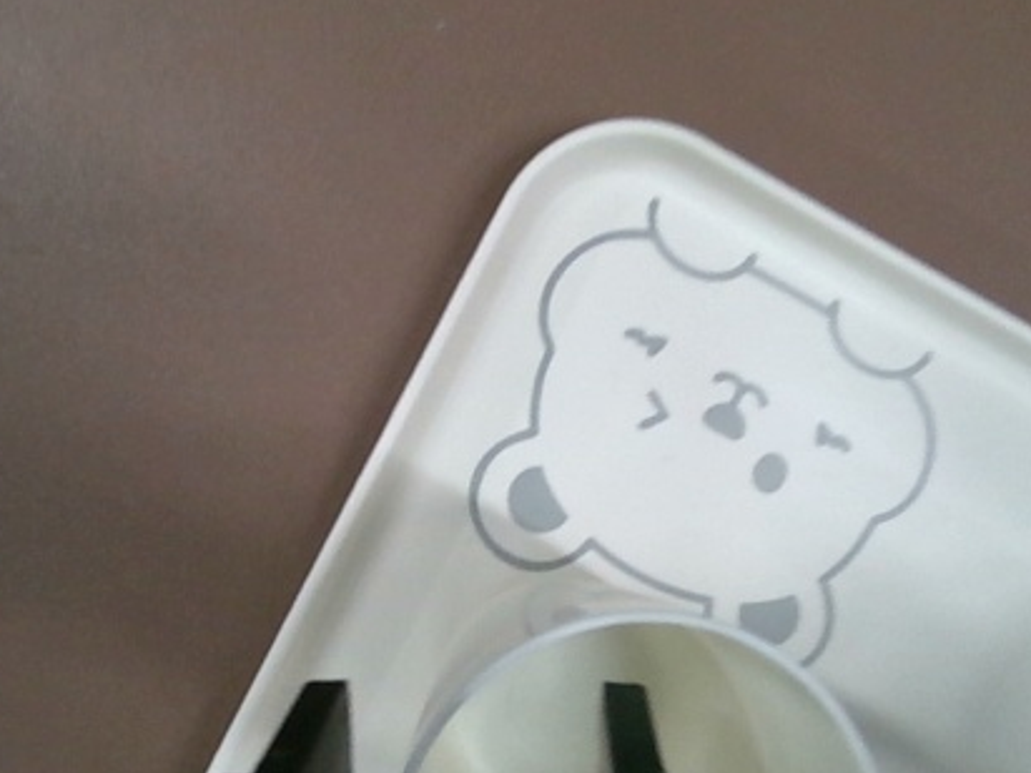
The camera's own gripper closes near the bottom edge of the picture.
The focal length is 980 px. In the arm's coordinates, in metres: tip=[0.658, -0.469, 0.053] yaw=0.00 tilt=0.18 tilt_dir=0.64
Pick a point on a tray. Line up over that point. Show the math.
Tray: at (688, 392)
Going straight down, the gripper lands at: (454, 694)
Gap right in the picture ≈ 0.056 m
Gap up in the picture ≈ 0.064 m
Picture right, in the arm's axes = (cos(yaw), sin(yaw)) = (cos(0.00), sin(0.00)) = (1.000, 0.000)
Picture up, in the arm's axes = (-sin(yaw), cos(yaw)) = (0.000, 1.000)
Move = gap right * picture right + gap up * picture up = 0.056 * (1.000, 0.000) + 0.064 * (0.000, 1.000) = (0.056, 0.064) m
Goal = tip + move = (0.658, -0.469) + (0.056, 0.064) = (0.714, -0.405) m
Length of the move = sqrt(0.056^2 + 0.064^2) = 0.085 m
Lined up before moving (within 0.02 m)? 0.085 >= 0.02, so no
